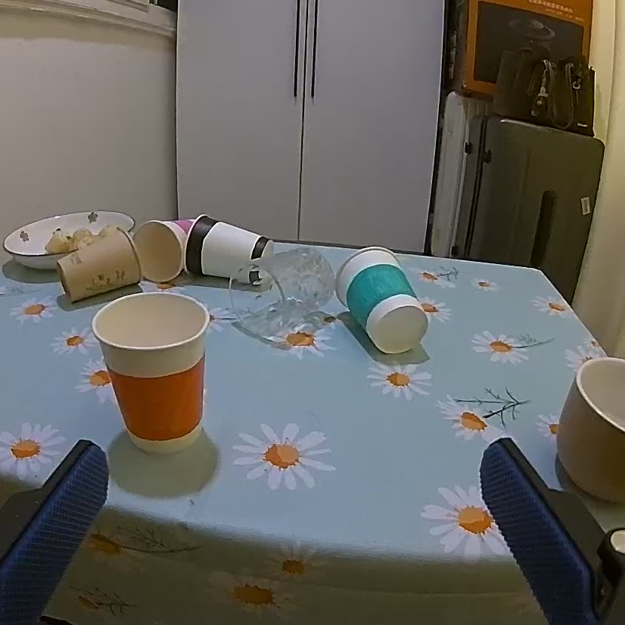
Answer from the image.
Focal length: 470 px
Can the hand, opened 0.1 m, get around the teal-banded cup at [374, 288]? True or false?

True

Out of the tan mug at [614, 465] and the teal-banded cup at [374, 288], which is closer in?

tan mug

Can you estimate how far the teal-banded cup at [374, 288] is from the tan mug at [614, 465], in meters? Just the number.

0.259

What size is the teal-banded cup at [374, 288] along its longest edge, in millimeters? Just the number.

109

